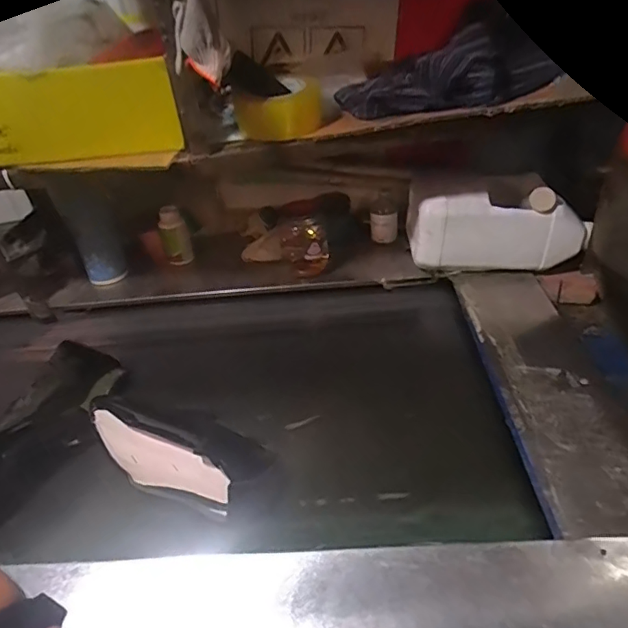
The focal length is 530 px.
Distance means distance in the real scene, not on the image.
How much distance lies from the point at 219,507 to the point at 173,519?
0.064 m

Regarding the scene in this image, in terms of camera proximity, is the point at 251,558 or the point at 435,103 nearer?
the point at 251,558

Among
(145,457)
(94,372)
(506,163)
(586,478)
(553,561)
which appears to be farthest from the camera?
(506,163)

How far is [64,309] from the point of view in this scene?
3.064 ft

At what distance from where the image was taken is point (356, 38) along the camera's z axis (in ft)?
2.913

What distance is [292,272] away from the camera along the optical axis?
37.37 inches

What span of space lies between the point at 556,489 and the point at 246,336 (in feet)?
1.676

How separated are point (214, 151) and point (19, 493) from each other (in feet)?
1.671

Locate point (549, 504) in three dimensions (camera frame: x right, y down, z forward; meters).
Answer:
(0.240, 0.195, 0.536)

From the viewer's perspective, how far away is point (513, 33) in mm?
787

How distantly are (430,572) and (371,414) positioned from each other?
0.801 ft

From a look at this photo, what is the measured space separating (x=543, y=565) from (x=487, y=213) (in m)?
0.533

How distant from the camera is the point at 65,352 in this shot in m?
0.750

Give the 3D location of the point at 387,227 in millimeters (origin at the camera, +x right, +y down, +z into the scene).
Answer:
(142, -168, 1014)

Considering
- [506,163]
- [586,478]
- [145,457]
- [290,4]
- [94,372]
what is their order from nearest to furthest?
[586,478] < [145,457] < [94,372] < [290,4] < [506,163]

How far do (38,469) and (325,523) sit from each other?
1.209 feet

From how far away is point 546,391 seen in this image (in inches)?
25.90

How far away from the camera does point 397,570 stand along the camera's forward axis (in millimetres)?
482

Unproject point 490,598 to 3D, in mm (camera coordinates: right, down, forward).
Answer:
(155, 249, 460)

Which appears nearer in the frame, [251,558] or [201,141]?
[251,558]

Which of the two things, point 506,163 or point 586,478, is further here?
point 506,163

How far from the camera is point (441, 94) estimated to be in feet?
2.391

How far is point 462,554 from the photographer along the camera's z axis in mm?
487
